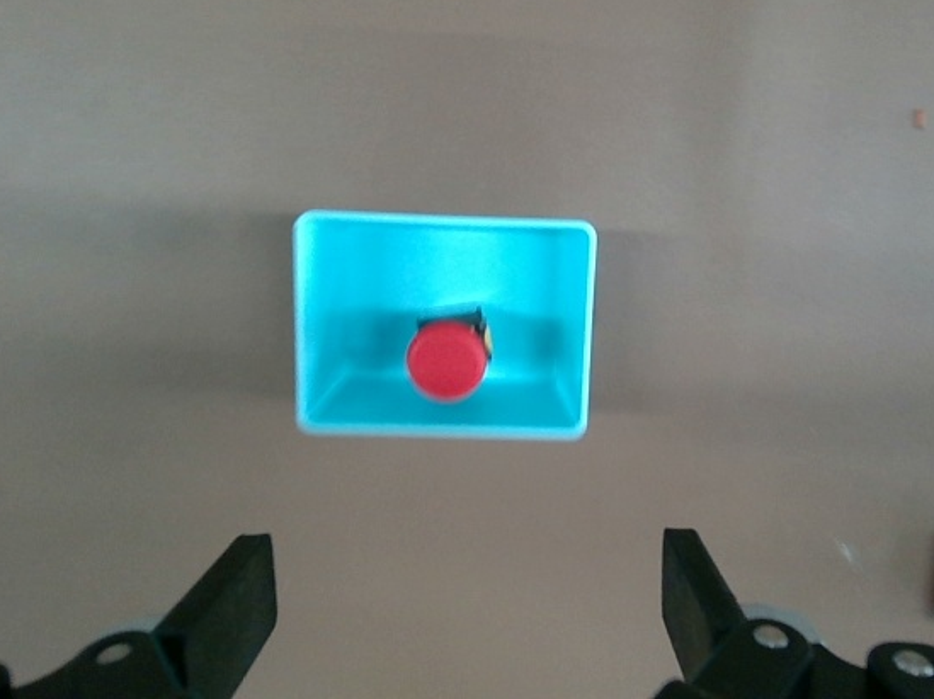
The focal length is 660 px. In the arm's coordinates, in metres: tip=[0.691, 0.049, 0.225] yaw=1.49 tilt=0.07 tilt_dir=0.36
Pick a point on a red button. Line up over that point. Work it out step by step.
Red button: pixel (446, 354)
Going straight down, the gripper lands at: (482, 380)
Gap right in the picture ≈ -0.017 m
Gap up in the picture ≈ 0.013 m
Picture right, in the arm's axes = (cos(yaw), sin(yaw)) = (cos(1.49), sin(1.49)) = (0.081, 0.997)
Picture up, in the arm's axes = (-sin(yaw), cos(yaw)) = (-0.997, 0.081)
Move = gap right × picture right + gap up × picture up = -0.017 × (0.081, 0.997) + 0.013 × (-0.997, 0.081) = (-0.014, -0.016) m
Target = tip + move = (0.691, 0.049) + (-0.014, -0.016) = (0.677, 0.033) m
Distance to move = √((-0.014)² + (-0.016)²) = 0.021 m
Already lined up (within 0.02 m)? 0.021 ≥ 0.02, so no
